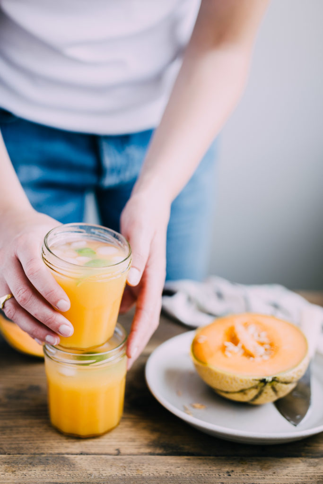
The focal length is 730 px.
Comparing how far pixel x=178, y=352 and the glass jar seen at x=89, y=278 are from the camera, the farther is pixel x=178, y=352.
Measured in 3D, the distance from the glass jar seen at x=89, y=278 to the cantaloupe half seen at x=250, y=357 is 7.5 inches.
The cantaloupe half seen at x=250, y=357 lies at roughly 28.2 inches from the camera.
The camera's distance to pixel x=267, y=356 comes out to 28.2 inches.
The camera sees pixel x=77, y=236 at a depth of 27.5 inches.
Pixel x=63, y=313 appears at a camera distance of 25.7 inches.
In the real scene, pixel x=63, y=313 and pixel x=178, y=352 are separated by 7.5 inches, point to point.
The distance from pixel x=267, y=356 to pixel x=77, y=236 is 8.7 inches.
